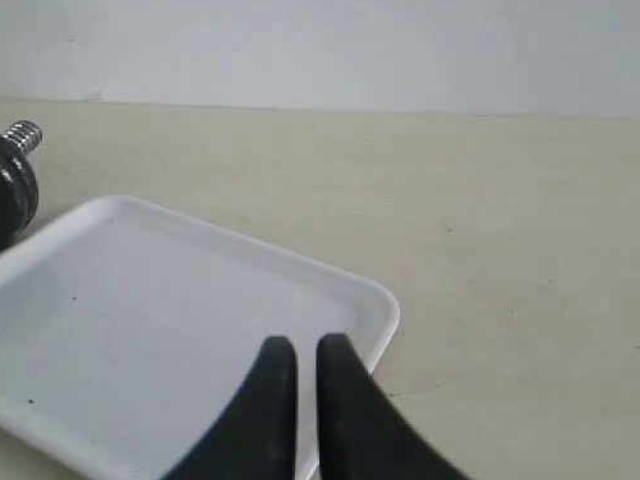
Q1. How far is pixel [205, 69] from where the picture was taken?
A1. About 642 mm.

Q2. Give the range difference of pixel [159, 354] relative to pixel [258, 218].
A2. About -123 mm.

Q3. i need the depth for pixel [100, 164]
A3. About 553 mm.

